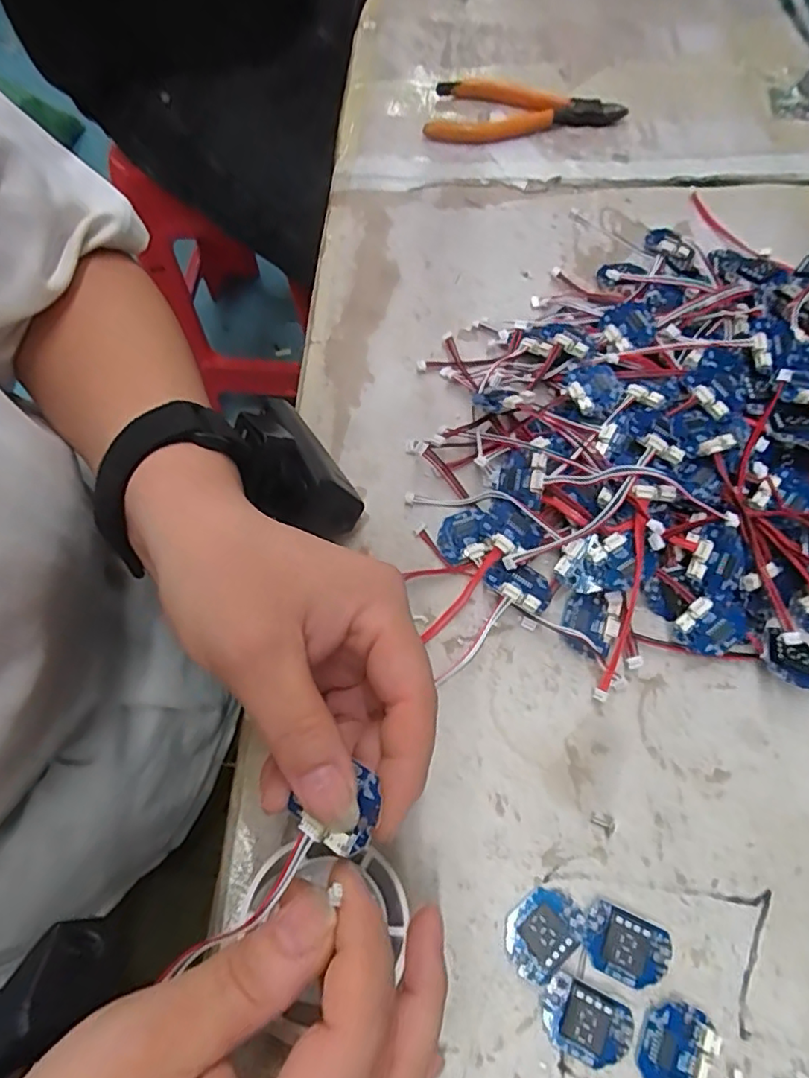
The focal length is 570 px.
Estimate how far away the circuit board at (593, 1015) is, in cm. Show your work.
Opposite edges: (540, 999), (629, 1049)
Physical size parallel to the image plane ≈ 3.4 cm
Size in the image = √((629 − 540)² + (1049 − 999)²) = 102 px
Depth = focal length × physical size / size in the image = 570 × 3.4 / 102 = 19.0 cm
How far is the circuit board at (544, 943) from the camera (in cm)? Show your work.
Opposite edges: (579, 907), (518, 974)
Physical size parallel to the image plane ≈ 3.2 cm
Size in the image = √((579 − 518)² + (974 − 907)²) = 91 px
Depth = focal length × physical size / size in the image = 570 × 3.2 / 91 = 20.0 cm
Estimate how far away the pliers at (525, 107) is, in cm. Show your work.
Opposite edges: (429, 120), (620, 120)
Physical size parallel to the image plane ≈ 13.0 cm
Size in the image = 620 − 429 = 191 px
Depth = focal length × physical size / size in the image = 570 × 13.0 / 191 = 38.8 cm
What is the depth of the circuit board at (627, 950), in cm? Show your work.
Opposite edges: (584, 927), (668, 969)
Physical size parallel to the image plane ≈ 3.3 cm
Size in the image = √((668 − 584)² + (969 − 927)²) = 94 px
Depth = focal length × physical size / size in the image = 570 × 3.3 / 94 = 20.0 cm
